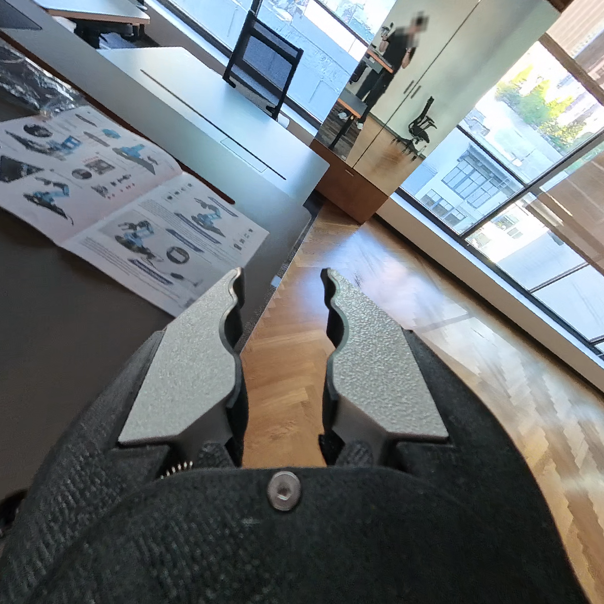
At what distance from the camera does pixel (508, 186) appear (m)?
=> 3.16 meters
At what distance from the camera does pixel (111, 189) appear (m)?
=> 0.42 meters
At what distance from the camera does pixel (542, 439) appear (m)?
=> 2.84 meters
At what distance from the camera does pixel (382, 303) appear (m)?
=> 2.61 meters
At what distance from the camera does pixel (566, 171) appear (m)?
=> 2.90 meters
